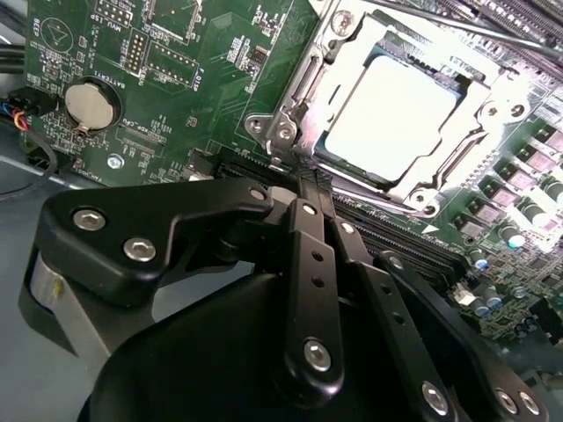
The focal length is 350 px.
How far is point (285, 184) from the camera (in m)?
0.163
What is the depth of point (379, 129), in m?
0.142
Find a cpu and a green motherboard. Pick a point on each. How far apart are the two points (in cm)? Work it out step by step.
Cpu: pixel (392, 120), depth ≈ 14.0 cm
Green motherboard: pixel (202, 87), depth ≈ 14.4 cm
Gap in the image plane ≈ 7.9 cm
Depth gap = 14.4 − 14.0 = 0.4 cm
Distance = √(gap in the image plane² + depth gap²) = √(7.9² + 0.4²) = 7.9 cm
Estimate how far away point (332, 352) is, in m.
0.065
